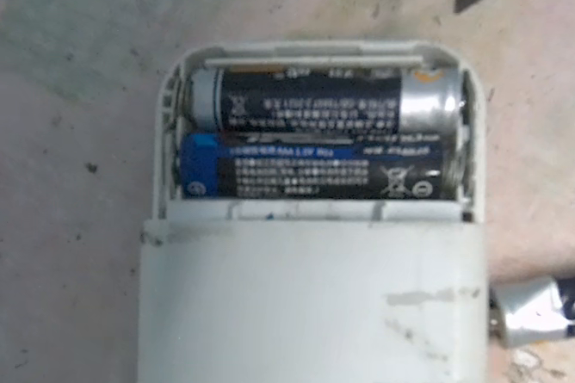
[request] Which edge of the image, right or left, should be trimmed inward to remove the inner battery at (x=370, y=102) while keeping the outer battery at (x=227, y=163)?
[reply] Right
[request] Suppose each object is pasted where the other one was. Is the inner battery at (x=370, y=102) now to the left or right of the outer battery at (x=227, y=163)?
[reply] Left
